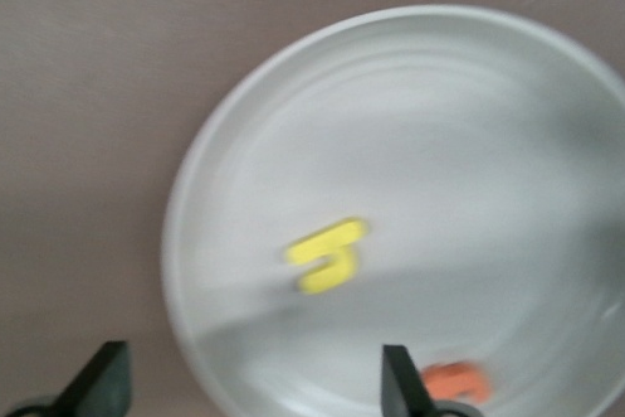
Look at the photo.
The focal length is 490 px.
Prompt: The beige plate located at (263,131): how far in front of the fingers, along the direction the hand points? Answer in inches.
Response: 1.5 in

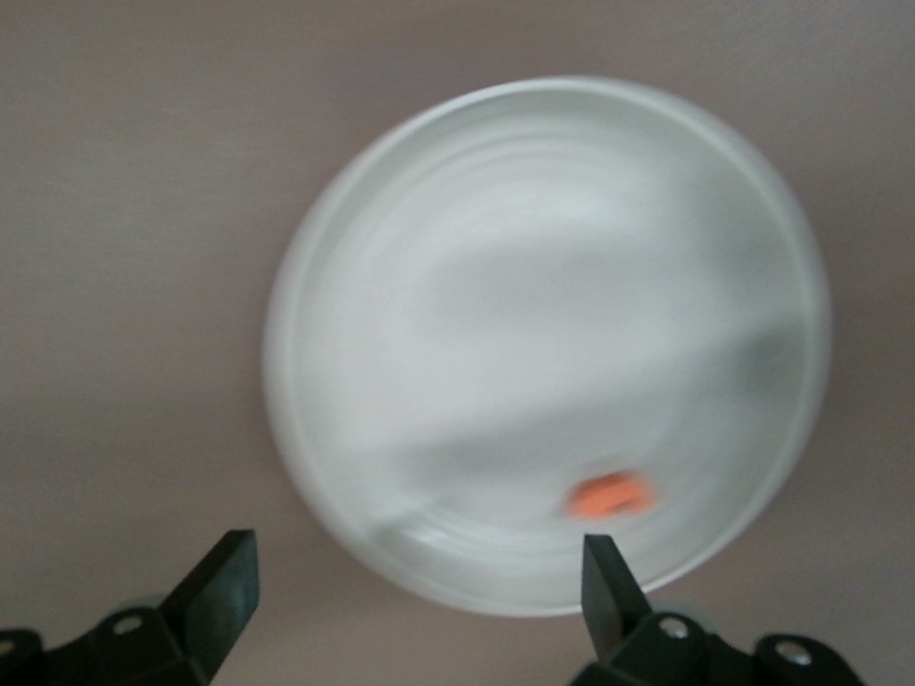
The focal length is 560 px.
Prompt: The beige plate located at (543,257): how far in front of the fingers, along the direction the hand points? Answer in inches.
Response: 2.2 in

